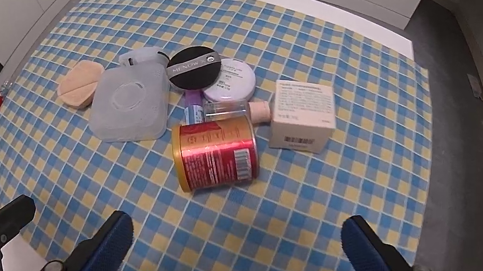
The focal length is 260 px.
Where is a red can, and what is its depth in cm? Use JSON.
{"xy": [216, 153], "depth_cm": 18.4}
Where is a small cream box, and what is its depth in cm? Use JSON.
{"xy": [303, 108], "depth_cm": 20.0}
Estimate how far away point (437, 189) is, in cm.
66.4
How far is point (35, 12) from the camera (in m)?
0.895
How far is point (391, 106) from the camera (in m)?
0.259
